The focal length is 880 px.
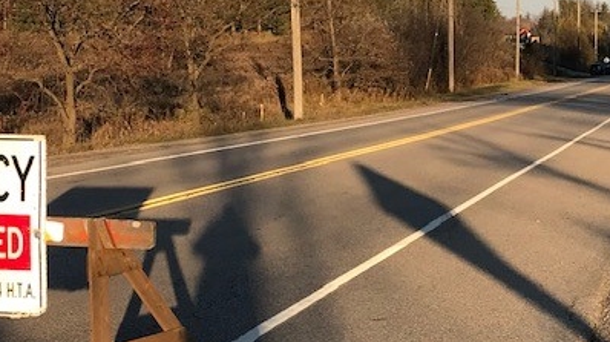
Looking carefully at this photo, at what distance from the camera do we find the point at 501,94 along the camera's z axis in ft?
170

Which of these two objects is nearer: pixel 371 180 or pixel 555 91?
pixel 371 180

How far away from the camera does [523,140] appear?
21.2m

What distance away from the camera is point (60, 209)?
11.2 m

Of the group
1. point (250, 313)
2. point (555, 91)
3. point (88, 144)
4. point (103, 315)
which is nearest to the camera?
point (103, 315)

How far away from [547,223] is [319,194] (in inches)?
133

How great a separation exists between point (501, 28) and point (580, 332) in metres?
72.6

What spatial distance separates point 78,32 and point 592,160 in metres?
13.1

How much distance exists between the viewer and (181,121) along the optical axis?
96.3ft

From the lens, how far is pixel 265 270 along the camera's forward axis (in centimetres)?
799

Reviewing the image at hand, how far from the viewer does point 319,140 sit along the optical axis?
22.0 metres

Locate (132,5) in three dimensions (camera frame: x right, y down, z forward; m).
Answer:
(-4.57, -4.38, 23.02)

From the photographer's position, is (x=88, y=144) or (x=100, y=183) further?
(x=88, y=144)

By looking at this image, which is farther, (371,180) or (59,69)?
(59,69)

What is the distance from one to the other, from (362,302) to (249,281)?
114 cm

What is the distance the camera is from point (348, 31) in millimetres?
43544

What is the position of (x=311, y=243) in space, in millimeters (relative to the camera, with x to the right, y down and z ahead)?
(71, 751, 9233)

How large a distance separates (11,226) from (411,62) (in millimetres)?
47099

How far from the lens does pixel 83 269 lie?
26.1ft

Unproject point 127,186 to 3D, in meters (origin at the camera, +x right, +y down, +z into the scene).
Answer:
(-2.68, 0.23, 13.29)

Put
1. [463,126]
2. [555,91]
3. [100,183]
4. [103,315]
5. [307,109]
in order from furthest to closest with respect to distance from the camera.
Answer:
1. [555,91]
2. [307,109]
3. [463,126]
4. [100,183]
5. [103,315]

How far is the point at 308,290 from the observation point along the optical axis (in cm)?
727

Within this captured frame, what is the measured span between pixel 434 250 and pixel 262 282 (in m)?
2.16
